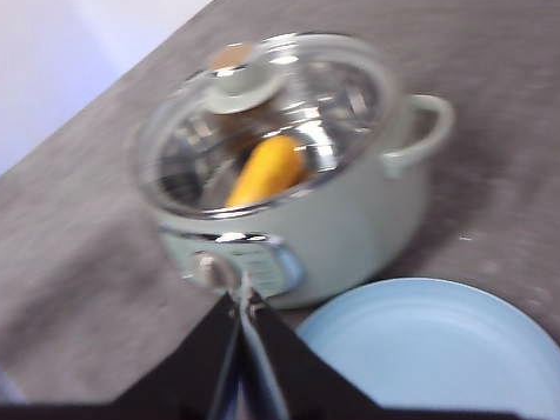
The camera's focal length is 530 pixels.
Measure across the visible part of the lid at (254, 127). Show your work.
Actual span ≈ 22.4 cm
Edge pixels: (150, 196), (374, 50)
Span in pixels = √((374 - 150)² + (196 - 50)²) = 267 px
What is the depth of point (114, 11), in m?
1.418
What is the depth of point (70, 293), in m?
0.595
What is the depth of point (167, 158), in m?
0.502
